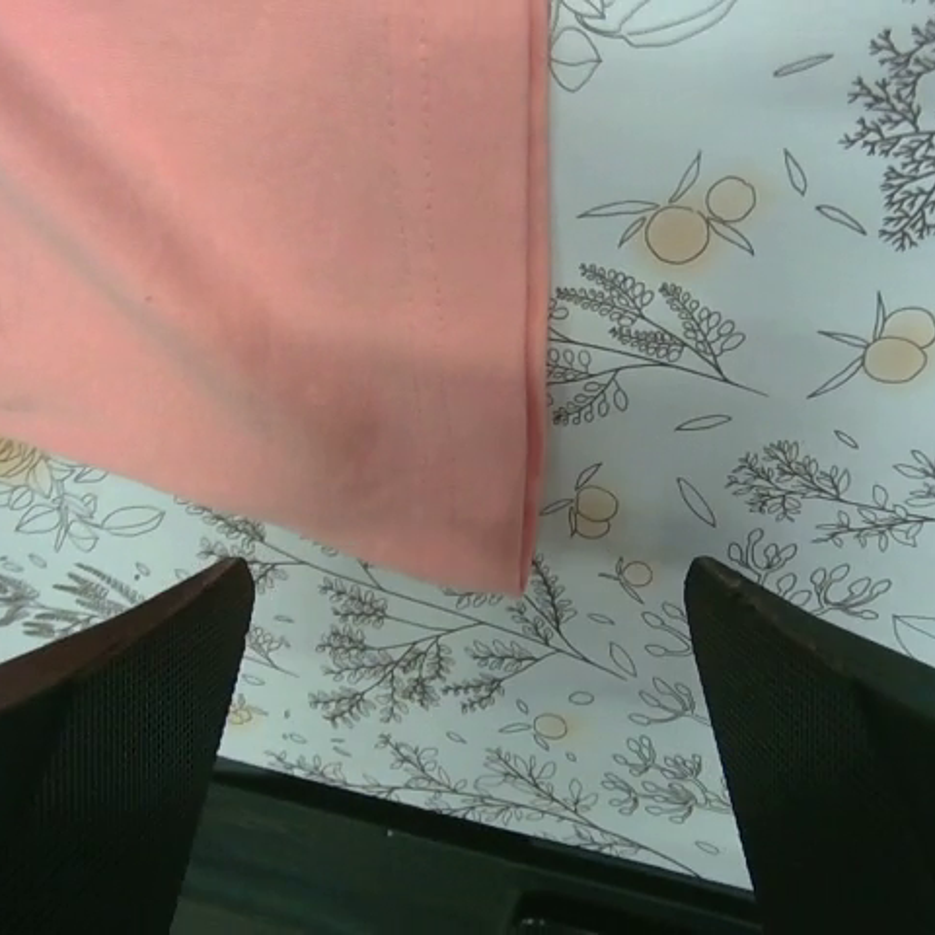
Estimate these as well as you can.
Camera view: the cloth at (x=211, y=252) left or right of the gripper? Reply in plain English.
Should be left.

I need the approach-axis distance from the fingertips to the cloth at (x=211, y=252). Answer in inches. Reply in plain English.
I'd say 2.4 inches.

